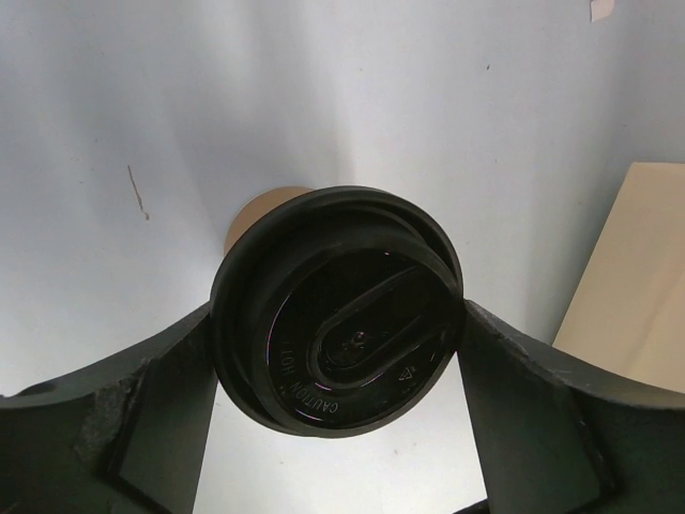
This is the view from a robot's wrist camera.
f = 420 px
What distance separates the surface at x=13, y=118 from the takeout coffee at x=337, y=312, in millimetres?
155 millimetres
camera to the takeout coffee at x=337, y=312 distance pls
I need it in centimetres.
12.1 centimetres
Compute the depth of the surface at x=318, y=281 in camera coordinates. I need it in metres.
0.117 metres
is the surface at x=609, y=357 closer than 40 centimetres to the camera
yes
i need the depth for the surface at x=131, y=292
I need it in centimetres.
20.4 centimetres
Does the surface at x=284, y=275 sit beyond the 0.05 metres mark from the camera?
yes
